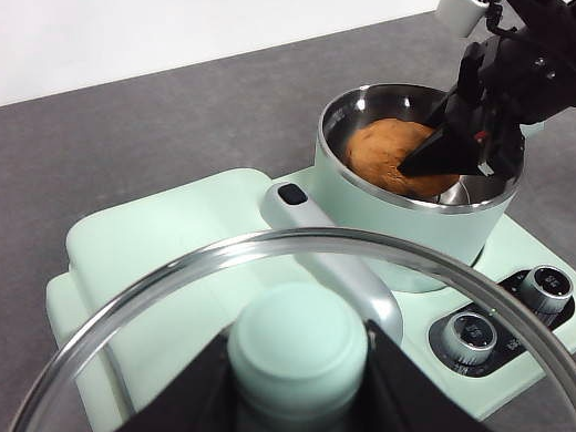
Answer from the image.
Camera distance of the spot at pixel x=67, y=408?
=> 36.0 centimetres from the camera.
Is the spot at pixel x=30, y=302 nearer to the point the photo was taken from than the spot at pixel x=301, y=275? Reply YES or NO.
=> NO
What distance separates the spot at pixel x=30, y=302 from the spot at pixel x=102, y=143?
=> Roughly 21.8 centimetres in a straight line.
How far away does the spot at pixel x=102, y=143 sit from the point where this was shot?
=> About 57.4 centimetres.
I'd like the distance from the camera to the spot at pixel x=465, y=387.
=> 32.7 centimetres from the camera.
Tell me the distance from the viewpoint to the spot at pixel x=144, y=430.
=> The camera is 7.7 centimetres from the spot at pixel x=144, y=430.
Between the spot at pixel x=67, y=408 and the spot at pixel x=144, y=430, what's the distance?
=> Close to 32.9 centimetres.
